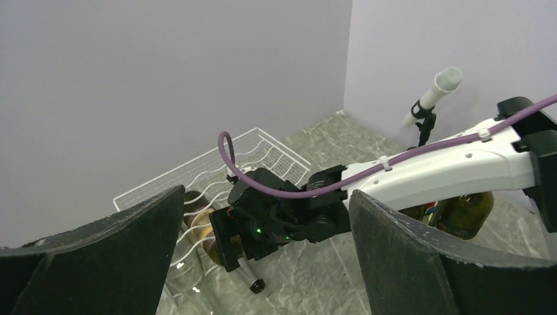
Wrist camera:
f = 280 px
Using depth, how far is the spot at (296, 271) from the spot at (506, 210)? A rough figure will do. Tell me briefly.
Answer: ~53 cm
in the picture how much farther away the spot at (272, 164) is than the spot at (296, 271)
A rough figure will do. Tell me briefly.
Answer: Estimated 26 cm.
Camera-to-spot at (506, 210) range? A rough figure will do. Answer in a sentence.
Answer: I'd estimate 67 cm.
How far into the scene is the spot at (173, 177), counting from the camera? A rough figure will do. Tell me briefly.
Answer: Estimated at 68 cm.
